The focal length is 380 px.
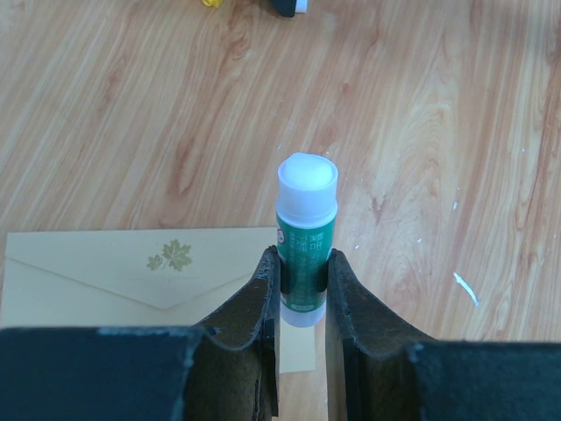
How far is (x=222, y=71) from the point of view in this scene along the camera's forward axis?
0.328 metres

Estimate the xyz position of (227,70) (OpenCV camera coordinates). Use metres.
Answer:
(-0.044, -0.119, 0.328)

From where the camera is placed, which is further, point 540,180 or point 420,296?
point 540,180

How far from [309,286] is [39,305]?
237mm

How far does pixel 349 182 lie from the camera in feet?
1.035

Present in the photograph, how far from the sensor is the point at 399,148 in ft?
1.067

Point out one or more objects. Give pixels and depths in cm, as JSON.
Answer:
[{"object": "green-labelled glue stick", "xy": [307, 227], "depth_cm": 11.6}, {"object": "tan envelope", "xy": [108, 272], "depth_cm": 28.8}]

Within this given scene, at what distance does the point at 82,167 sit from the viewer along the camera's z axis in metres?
0.303

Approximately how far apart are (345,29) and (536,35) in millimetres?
198

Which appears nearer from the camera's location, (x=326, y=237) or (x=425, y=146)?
(x=326, y=237)

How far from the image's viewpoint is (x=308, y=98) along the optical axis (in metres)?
0.328

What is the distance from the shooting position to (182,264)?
293 millimetres

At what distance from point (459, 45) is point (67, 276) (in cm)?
39.2

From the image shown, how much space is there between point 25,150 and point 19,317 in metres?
0.124

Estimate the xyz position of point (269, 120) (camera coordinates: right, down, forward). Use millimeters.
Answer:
(-8, -76, 322)

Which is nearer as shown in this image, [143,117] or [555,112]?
[143,117]

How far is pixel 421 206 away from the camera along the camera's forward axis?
31.6 cm

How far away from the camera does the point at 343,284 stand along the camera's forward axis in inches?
4.07
